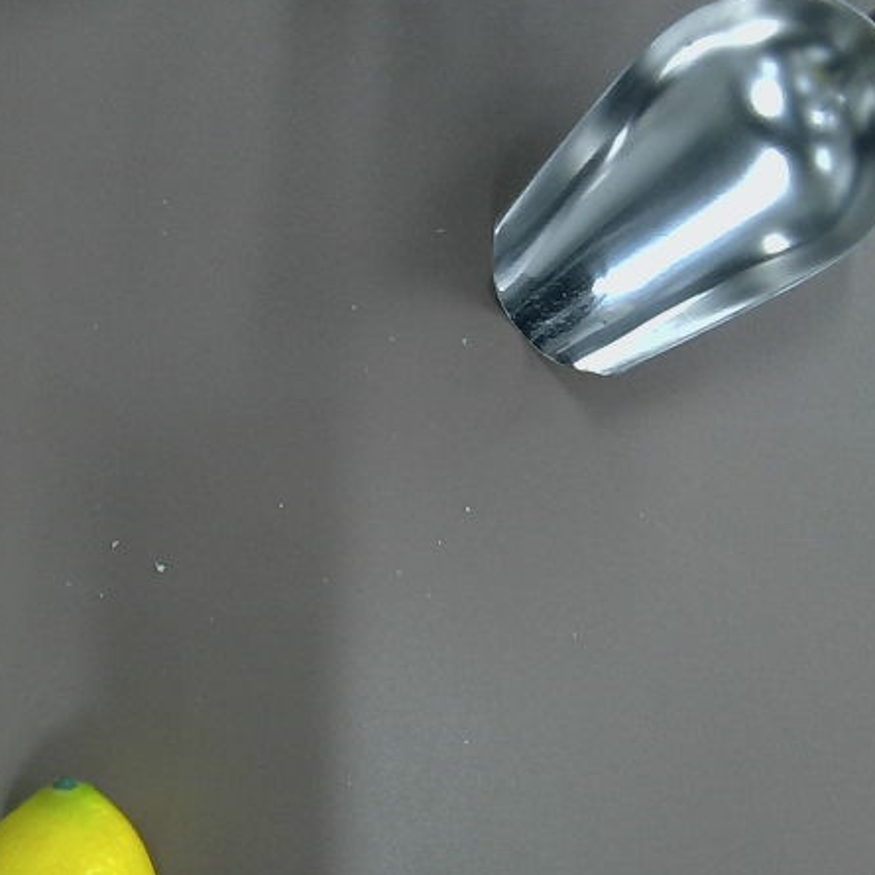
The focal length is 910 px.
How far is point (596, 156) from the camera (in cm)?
31.5
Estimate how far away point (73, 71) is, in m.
0.349
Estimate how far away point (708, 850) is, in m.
0.339
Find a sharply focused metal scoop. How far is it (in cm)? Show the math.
Location: (742, 156)
Edge pixels: (666, 32), (869, 228)
Size in the image = √((869 − 666)² + (228 − 32)²) = 282 px
True size ≈ 9.5 cm
Depth = focal length × true size ÷ size in the image = 910 × 9.5 ÷ 282 = 30.7 cm
